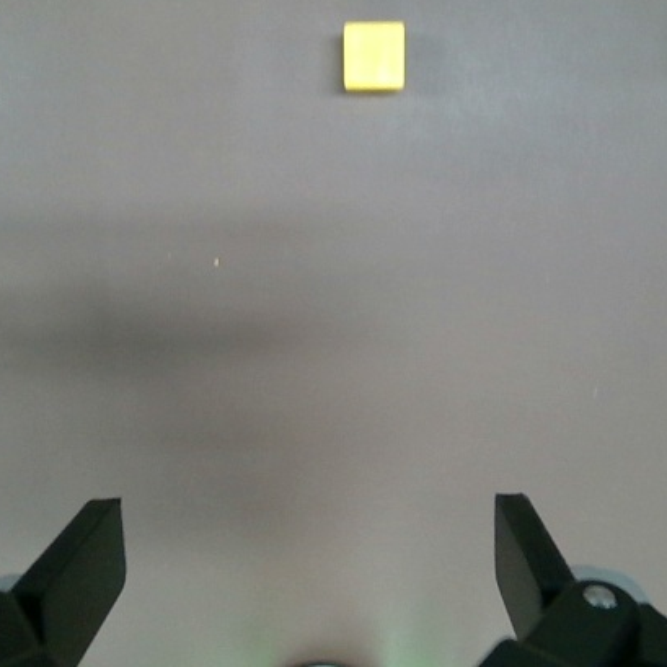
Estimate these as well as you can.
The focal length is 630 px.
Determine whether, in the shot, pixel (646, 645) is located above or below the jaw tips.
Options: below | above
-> below
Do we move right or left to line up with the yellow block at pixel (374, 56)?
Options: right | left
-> right
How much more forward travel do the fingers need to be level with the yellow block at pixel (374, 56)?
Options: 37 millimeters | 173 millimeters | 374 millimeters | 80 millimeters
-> 374 millimeters
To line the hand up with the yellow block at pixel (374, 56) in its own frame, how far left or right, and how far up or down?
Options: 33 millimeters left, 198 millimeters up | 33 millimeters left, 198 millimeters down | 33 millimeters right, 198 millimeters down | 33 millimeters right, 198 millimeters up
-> 33 millimeters right, 198 millimeters up
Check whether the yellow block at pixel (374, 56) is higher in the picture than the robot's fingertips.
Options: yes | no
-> yes
